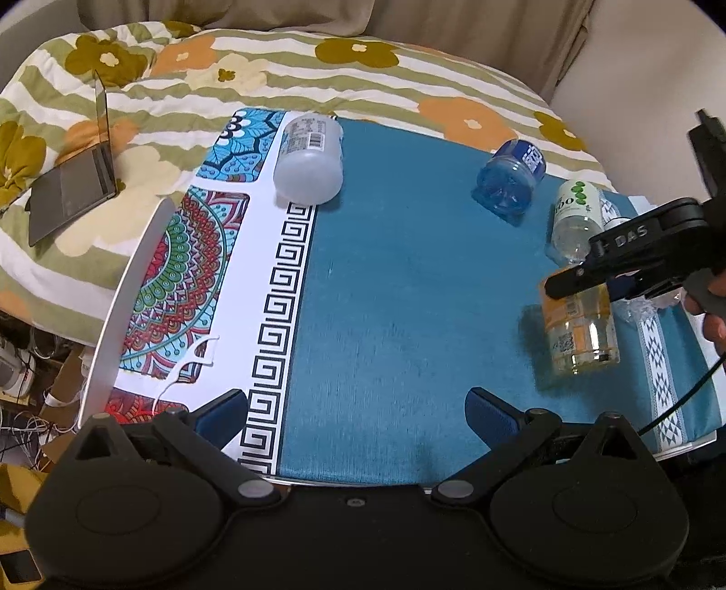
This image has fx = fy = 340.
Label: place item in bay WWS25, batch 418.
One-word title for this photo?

Bottles

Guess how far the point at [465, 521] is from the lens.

About 2.0 inches

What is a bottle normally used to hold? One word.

Liquid

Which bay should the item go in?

The item should go in bay WWS25.

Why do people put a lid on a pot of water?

A lid traps heat so the water boils faster.

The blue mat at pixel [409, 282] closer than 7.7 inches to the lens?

No

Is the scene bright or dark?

The scene is brightly lit and easy to see.

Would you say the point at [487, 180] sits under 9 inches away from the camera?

No

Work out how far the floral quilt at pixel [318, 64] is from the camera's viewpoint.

About 30.1 inches

